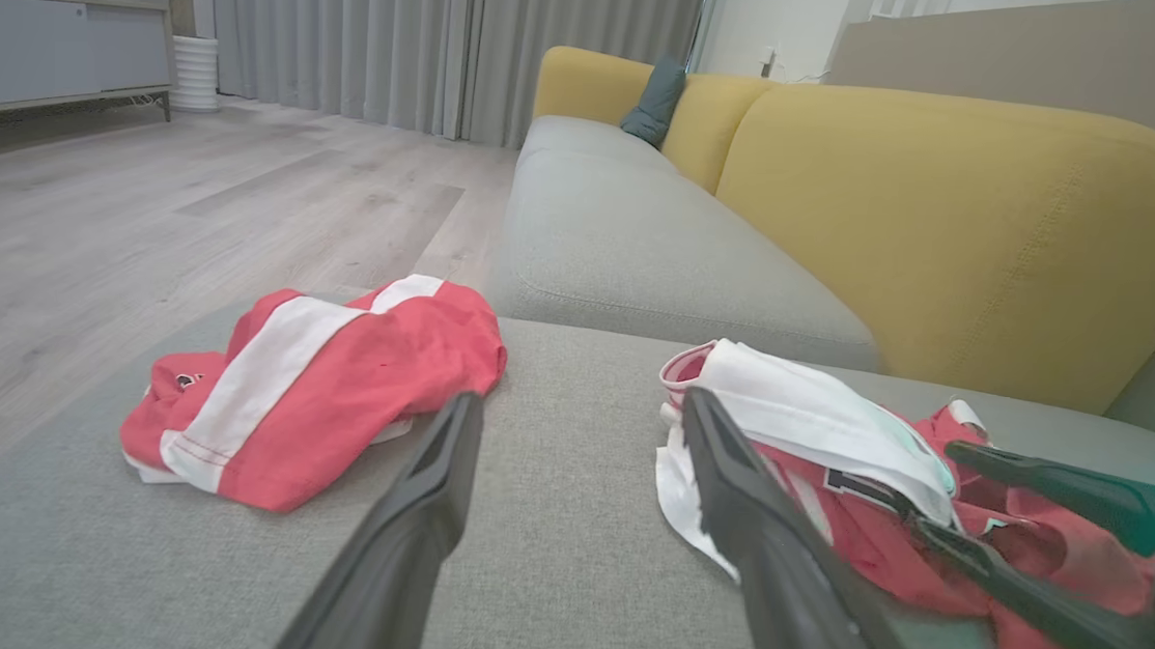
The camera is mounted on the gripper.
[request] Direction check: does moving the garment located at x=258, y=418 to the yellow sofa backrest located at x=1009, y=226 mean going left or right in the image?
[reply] Right.
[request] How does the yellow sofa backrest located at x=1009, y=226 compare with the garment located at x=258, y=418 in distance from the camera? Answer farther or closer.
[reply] Farther.
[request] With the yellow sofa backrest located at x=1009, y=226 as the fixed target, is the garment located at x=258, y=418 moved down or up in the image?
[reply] Up.
